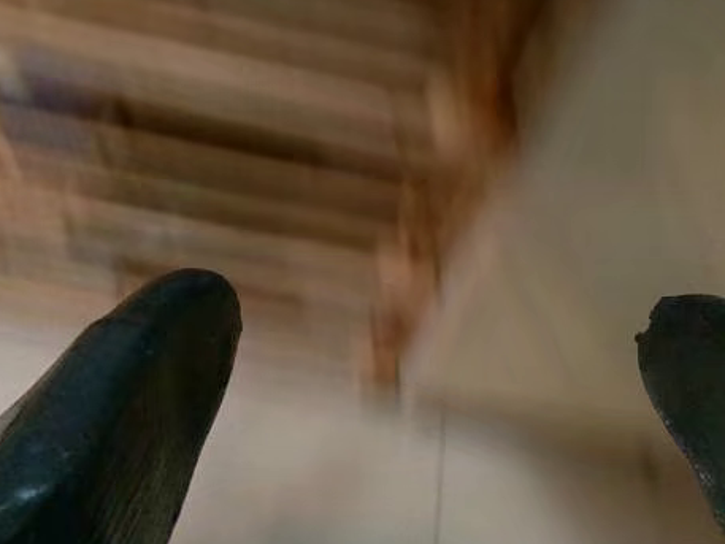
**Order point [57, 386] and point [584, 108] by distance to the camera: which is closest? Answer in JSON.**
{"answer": "point [57, 386]"}

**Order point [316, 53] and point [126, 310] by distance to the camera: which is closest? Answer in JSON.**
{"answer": "point [126, 310]"}

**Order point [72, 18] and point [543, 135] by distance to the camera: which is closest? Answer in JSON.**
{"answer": "point [543, 135]"}

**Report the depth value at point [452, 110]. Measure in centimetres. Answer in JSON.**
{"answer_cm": 36}

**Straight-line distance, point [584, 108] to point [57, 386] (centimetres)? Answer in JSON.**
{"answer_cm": 28}

